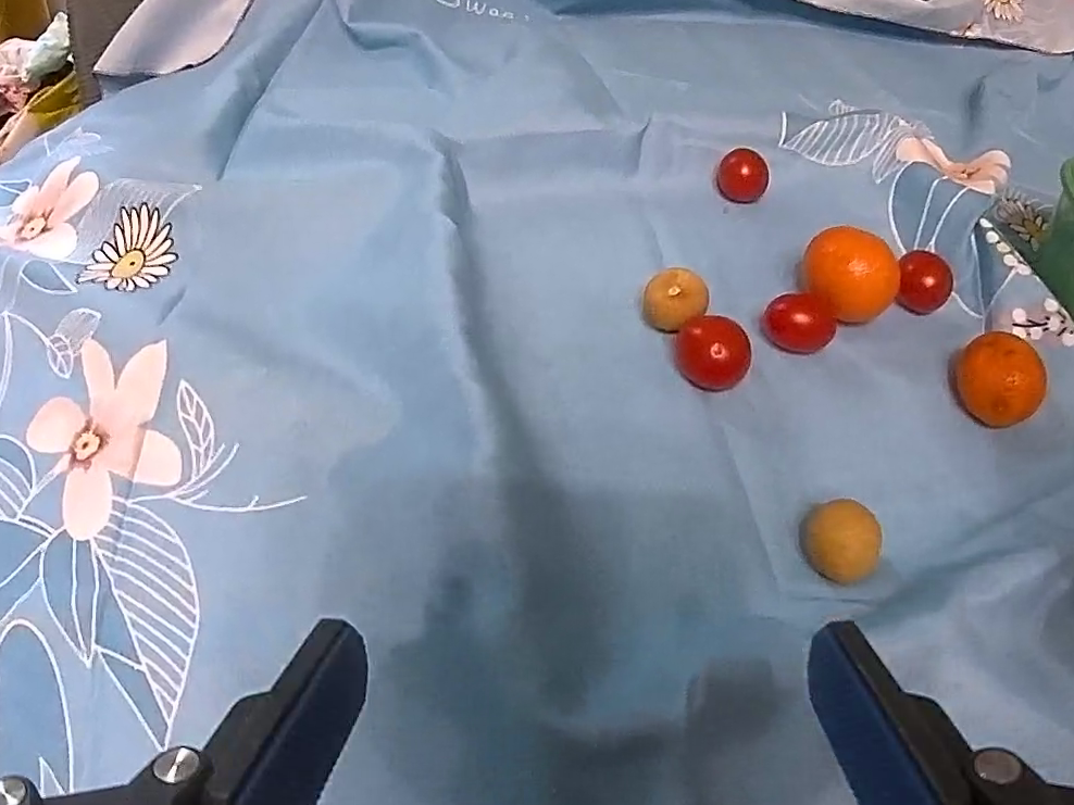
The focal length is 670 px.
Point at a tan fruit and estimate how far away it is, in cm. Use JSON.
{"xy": [675, 294], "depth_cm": 25.7}
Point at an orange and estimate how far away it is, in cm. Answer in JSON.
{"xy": [850, 265], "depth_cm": 26.2}
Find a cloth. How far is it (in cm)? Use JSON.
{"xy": [288, 339], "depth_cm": 24.3}
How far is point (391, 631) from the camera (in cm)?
18.5
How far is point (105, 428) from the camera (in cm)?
21.2
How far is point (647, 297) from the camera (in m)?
0.261
